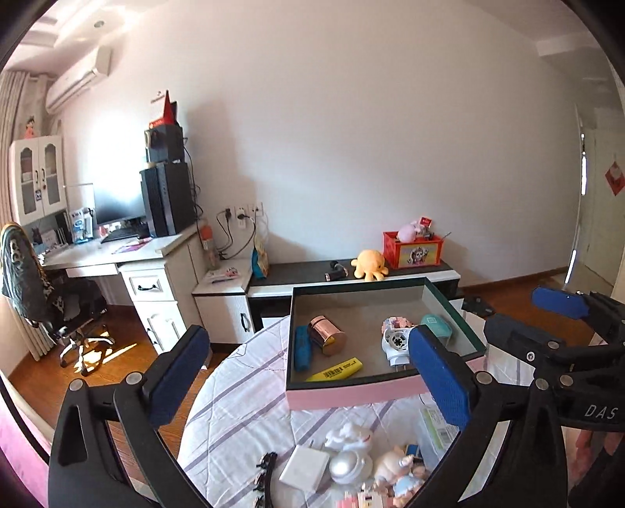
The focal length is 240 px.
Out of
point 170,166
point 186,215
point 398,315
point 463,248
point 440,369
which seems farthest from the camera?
point 463,248

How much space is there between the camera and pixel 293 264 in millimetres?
1467

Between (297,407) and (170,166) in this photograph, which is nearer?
(297,407)

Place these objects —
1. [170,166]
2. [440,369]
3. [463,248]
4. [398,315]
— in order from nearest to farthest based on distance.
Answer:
[440,369]
[398,315]
[170,166]
[463,248]

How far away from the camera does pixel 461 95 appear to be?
3.698 feet

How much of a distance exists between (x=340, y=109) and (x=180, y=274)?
124.3 centimetres

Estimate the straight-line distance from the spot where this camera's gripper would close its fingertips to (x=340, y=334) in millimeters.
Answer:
242

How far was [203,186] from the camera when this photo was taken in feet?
4.320

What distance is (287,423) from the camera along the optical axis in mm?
248

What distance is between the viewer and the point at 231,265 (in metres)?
1.374

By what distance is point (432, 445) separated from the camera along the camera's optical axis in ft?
0.616

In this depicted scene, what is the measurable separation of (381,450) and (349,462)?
0.201 feet

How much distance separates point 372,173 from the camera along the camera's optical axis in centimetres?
132.9

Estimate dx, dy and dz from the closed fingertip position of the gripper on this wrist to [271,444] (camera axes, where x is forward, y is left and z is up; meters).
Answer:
(0.087, 0.042, -0.184)

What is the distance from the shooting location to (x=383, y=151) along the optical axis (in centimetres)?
128.3

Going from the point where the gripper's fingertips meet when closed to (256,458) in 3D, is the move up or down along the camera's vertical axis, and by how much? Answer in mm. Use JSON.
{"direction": "down", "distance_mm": 193}

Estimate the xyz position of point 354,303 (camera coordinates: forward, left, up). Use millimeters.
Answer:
(472, -95, -93)

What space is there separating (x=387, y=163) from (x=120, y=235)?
1.728 metres

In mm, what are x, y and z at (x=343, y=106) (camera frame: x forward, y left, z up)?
(1188, -211, 872)

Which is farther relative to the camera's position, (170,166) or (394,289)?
(170,166)

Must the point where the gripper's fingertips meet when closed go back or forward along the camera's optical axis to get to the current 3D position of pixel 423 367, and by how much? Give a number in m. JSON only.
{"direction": "back", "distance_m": 0.042}

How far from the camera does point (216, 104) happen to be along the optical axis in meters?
1.148

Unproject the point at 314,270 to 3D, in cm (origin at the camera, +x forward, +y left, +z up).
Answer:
(136.8, -4.3, -7.6)

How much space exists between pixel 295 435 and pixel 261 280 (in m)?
1.103

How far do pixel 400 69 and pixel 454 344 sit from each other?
1.573 m

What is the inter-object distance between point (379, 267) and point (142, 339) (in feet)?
5.408

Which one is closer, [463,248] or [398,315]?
[398,315]
